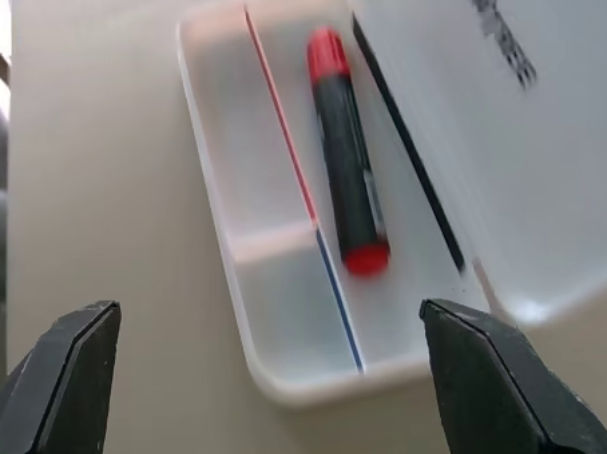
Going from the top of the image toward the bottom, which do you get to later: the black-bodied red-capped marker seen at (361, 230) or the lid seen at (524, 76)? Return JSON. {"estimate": "the black-bodied red-capped marker"}
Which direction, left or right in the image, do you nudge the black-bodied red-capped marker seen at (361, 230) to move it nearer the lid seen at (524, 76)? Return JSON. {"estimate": "right"}
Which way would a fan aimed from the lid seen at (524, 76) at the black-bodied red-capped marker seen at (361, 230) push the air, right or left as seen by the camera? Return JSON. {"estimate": "left"}
